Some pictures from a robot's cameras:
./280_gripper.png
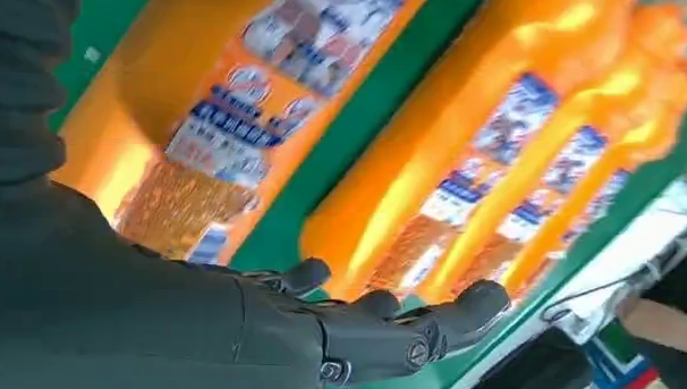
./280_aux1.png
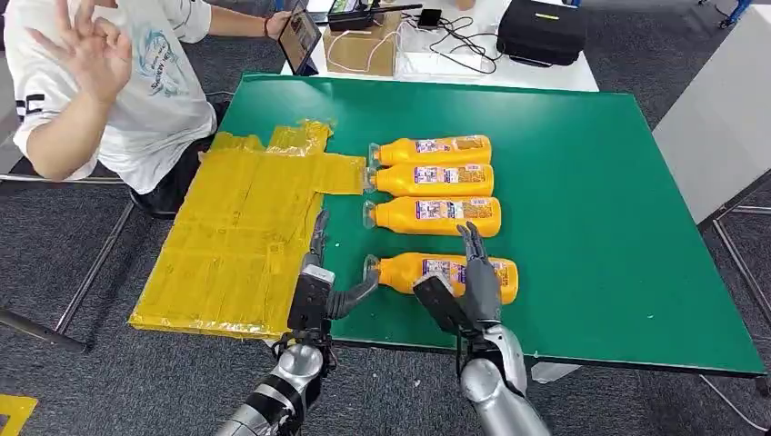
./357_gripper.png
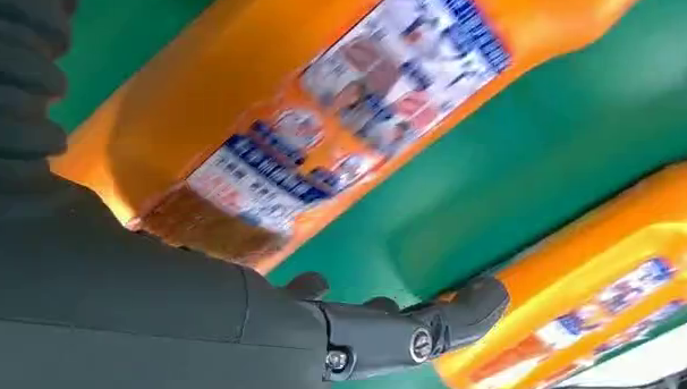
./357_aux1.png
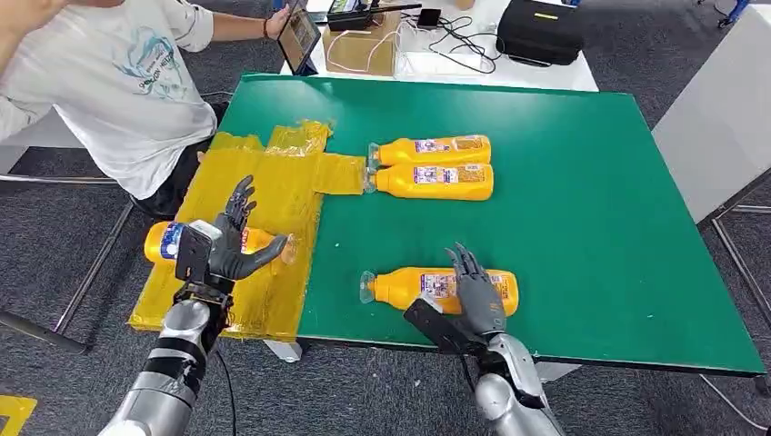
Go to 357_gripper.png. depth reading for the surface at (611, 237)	30.0 cm.
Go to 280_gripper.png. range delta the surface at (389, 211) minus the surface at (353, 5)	10.5 cm.
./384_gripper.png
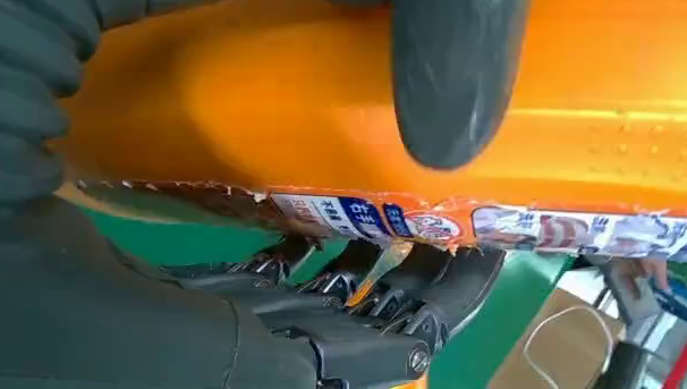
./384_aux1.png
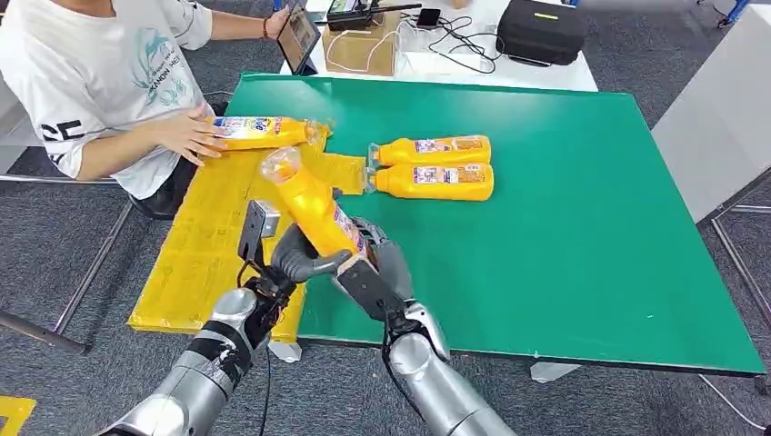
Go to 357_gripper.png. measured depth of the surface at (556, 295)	31.2 cm.
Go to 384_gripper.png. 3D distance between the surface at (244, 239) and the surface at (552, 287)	59.5 cm.
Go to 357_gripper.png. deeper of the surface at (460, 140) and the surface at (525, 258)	The surface at (525, 258).
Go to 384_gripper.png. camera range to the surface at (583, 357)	72.7 cm.
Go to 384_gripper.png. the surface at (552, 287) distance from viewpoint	75.7 cm.
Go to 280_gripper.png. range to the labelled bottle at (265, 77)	17.8 cm.
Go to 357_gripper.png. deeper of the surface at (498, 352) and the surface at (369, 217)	The surface at (498, 352).
